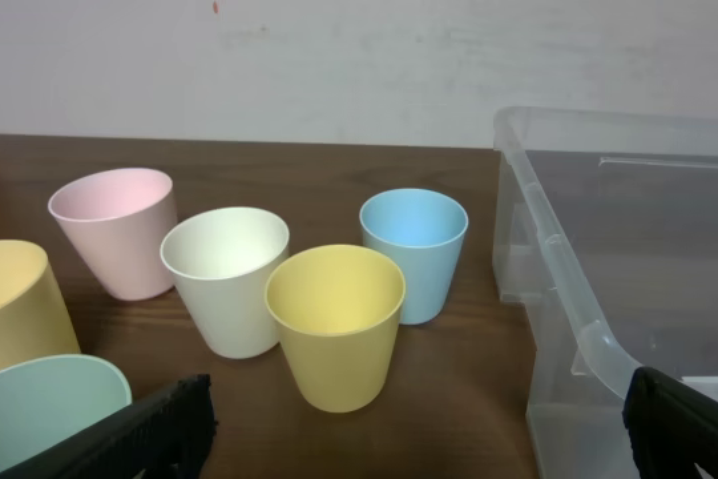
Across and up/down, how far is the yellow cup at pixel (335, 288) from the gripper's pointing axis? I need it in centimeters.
To center the yellow cup at pixel (335, 288) on the tool axis, the gripper moves 4.8 cm to the left and 7.8 cm down.
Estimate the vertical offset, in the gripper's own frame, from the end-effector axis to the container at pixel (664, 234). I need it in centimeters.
The up/down offset of the container at pixel (664, 234) from the tool axis, in the gripper's own frame, is 10.2 cm down.
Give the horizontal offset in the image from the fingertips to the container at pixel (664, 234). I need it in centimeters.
Compared with the fingertips, the container at pixel (664, 234) sits off to the side by 24.0 cm to the right.
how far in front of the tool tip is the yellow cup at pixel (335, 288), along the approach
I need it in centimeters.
Only counting the approach direction, the yellow cup at pixel (335, 288) is forward of the fingertip plane by 16.6 cm.
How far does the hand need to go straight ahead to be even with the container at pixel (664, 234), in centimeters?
The forward distance from the fingertips along the approach axis to the container at pixel (664, 234) is 29.8 cm.
